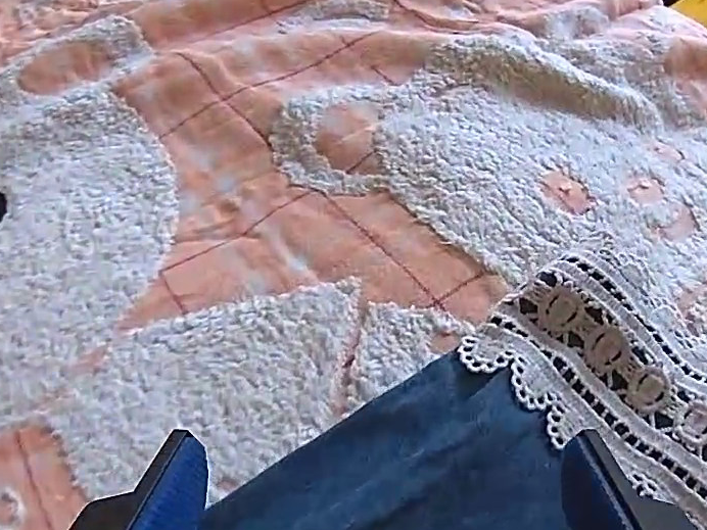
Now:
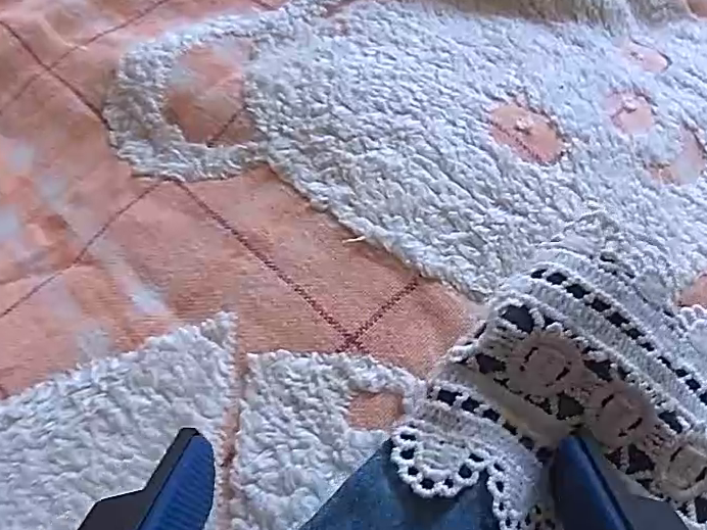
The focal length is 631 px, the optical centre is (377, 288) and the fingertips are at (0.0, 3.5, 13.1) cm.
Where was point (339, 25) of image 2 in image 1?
[444, 103]
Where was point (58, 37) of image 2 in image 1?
[232, 77]
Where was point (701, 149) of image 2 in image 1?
[693, 219]
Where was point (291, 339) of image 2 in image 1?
[398, 297]
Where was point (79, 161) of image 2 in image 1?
[247, 168]
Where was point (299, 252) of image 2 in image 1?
[407, 247]
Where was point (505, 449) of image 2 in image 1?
[528, 353]
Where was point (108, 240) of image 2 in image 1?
[270, 224]
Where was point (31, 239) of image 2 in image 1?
[208, 215]
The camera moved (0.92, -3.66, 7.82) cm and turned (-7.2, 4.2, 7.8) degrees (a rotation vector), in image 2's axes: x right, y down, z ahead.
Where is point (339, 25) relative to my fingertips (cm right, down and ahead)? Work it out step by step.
Same point in image 1: (444, 103)
Lens distortion: too large to triangulate
Depth ≈ 20.6 cm
Right of the camera ≈ -1.3 cm
Down from the camera ≈ -9.2 cm
From the fingertips = (right, down, depth) - fingertips = (-1.3, -9.2, 20.6) - (0.0, 3.5, 13.1) = (-1.3, -12.7, 7.5) cm
Between the fingers? no
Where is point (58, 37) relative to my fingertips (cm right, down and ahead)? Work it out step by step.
Same point in image 1: (232, 77)
Lens distortion: too large to triangulate
Depth ≈ 20.9 cm
Right of the camera ≈ -12.4 cm
Down from the camera ≈ -9.8 cm
From the fingertips = (right, down, depth) - fingertips = (-12.4, -9.8, 20.9) - (0.0, 3.5, 13.1) = (-12.4, -13.3, 7.8) cm
Between the fingers? no
